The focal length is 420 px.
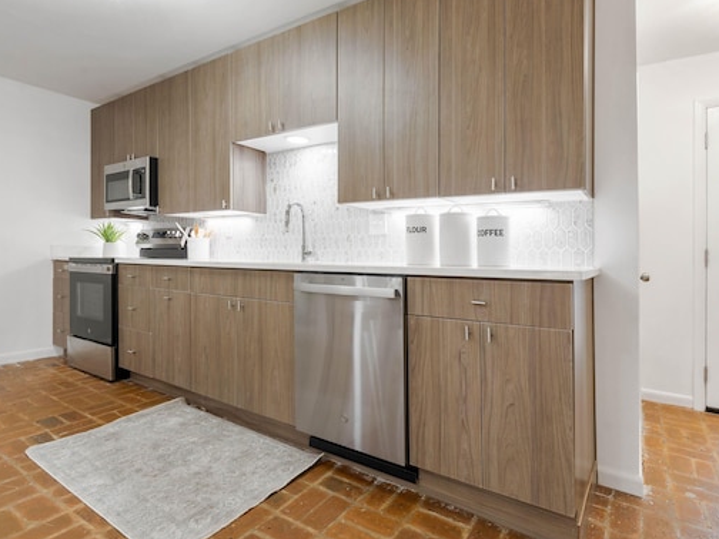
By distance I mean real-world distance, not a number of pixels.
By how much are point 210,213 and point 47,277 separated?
220cm

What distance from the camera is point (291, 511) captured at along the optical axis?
1.79m

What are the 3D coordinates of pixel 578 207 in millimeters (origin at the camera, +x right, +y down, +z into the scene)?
(1093, -311, 2053)

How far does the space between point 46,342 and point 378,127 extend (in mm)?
4094

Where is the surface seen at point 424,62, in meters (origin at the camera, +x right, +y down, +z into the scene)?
(0.33, -1.07, 2.13)

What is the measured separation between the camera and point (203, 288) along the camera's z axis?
2.82m

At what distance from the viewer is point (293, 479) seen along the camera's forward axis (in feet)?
6.63

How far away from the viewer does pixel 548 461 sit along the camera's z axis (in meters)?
1.55

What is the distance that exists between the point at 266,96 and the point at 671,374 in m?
3.45

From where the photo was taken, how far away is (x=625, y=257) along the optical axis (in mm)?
1906

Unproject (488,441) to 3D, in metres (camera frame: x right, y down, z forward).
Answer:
(0.52, 0.69, 1.67)

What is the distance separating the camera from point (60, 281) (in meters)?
4.17

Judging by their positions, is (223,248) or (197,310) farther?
(223,248)

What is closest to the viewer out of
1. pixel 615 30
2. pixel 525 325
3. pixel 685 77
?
pixel 525 325

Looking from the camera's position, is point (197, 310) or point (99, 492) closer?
point (99, 492)

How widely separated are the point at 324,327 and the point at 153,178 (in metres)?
2.47

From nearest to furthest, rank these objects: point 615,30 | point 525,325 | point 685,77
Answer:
point 525,325 < point 615,30 < point 685,77

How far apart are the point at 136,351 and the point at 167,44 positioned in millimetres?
2358

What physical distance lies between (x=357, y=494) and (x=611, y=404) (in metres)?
1.26

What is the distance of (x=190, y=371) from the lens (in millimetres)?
2912

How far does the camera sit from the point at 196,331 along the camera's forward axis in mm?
2865

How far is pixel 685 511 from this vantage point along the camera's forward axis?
5.73ft

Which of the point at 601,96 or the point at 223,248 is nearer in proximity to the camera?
the point at 601,96
